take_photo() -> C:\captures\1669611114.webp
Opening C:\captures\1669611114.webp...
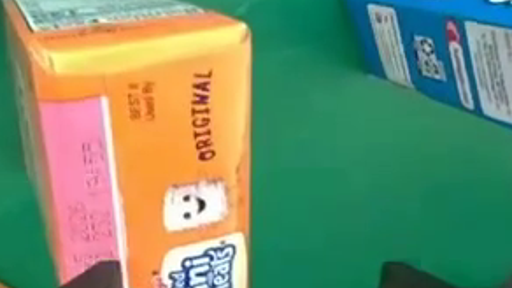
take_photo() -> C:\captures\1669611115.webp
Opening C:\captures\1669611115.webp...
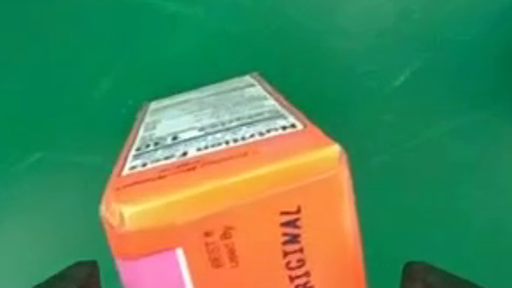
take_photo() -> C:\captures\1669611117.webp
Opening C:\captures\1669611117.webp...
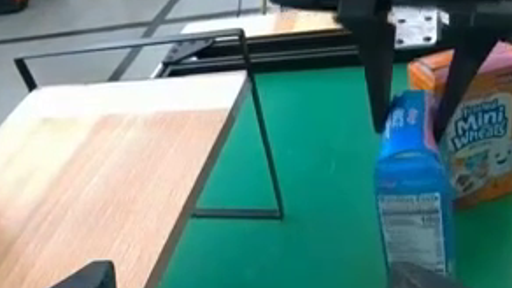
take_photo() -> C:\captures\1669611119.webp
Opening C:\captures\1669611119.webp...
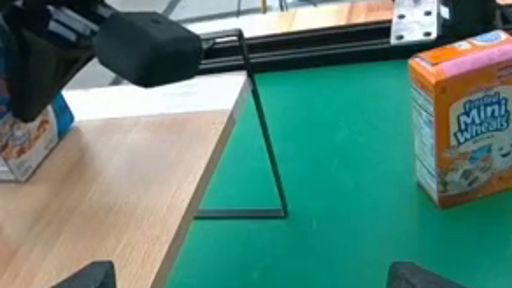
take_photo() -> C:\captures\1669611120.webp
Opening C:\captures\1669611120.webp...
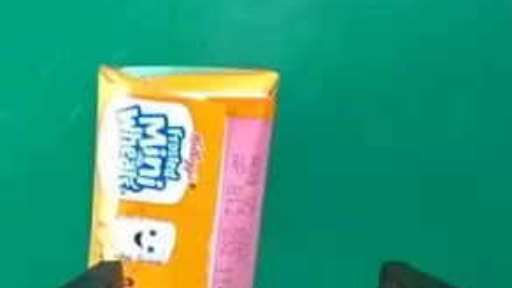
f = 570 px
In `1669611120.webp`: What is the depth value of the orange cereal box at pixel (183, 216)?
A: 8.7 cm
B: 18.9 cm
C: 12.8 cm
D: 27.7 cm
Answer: C
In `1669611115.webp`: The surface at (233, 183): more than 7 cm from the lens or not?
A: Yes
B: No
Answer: A
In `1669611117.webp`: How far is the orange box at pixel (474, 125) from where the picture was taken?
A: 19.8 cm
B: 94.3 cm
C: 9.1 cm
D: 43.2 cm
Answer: D
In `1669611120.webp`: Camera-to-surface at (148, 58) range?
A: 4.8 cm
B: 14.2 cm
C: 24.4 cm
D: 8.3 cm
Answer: C
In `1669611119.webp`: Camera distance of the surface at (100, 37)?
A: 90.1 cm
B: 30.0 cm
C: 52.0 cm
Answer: B
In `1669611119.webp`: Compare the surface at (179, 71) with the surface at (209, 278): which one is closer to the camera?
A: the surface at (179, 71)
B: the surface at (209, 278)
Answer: A
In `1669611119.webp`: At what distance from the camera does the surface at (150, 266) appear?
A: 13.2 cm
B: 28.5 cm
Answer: B
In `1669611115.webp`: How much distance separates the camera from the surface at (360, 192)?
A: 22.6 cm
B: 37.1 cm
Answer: A
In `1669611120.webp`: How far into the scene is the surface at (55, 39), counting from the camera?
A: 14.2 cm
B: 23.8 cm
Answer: B
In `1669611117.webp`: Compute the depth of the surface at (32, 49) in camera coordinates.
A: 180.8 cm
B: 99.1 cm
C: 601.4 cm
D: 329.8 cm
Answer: D
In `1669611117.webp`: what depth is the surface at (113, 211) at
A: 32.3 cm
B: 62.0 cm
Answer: A
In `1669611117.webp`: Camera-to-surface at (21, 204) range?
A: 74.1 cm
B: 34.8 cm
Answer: B
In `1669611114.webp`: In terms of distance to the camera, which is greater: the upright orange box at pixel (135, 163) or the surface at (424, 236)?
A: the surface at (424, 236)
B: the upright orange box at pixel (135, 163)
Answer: A
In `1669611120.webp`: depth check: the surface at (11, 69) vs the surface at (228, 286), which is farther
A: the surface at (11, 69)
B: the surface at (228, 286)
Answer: A
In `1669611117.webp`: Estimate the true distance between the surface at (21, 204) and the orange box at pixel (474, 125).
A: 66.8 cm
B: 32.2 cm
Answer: B
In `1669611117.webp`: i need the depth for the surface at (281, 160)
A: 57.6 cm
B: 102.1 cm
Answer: A
